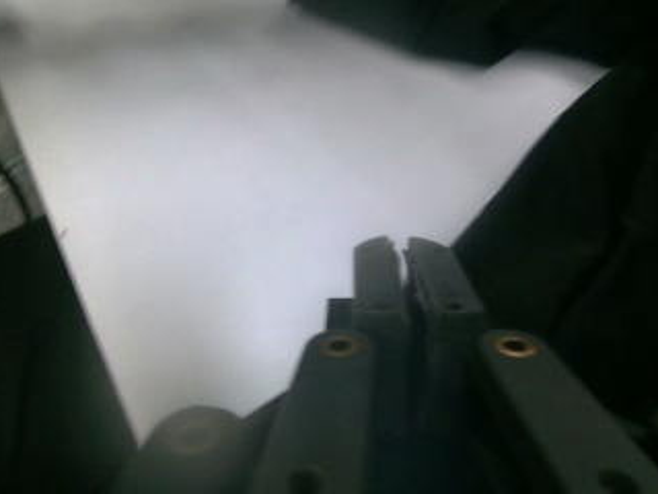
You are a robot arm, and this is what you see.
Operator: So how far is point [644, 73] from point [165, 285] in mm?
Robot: The distance is about 199 millimetres.
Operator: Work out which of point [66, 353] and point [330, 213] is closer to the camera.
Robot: Point [330, 213] is the nearer one.
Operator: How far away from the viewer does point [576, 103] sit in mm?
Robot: Depth: 170 millimetres.
